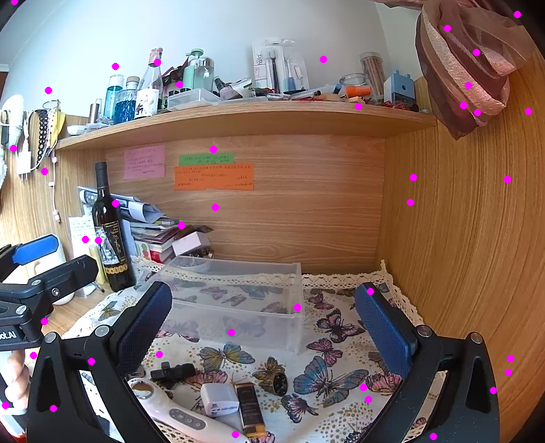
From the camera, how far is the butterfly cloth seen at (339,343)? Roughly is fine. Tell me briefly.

Close to 291 millimeters.

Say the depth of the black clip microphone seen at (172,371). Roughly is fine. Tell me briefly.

Looks like 203 millimeters.

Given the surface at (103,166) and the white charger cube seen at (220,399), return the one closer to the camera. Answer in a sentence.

It looks like the white charger cube seen at (220,399) is nearer.

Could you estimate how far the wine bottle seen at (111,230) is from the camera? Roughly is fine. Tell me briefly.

359 millimeters or so.

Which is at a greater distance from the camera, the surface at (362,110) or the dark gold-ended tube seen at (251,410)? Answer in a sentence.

The more distant is the surface at (362,110).

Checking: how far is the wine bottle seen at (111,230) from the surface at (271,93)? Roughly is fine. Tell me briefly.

399 millimeters

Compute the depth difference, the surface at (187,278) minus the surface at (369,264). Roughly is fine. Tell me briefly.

-79 millimeters, approximately.

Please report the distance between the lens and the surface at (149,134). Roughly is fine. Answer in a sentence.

It's roughly 351 millimeters from the lens.

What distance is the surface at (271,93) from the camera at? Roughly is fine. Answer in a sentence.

The depth is 278 millimeters.

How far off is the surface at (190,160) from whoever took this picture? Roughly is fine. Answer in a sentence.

It's 496 millimeters away.

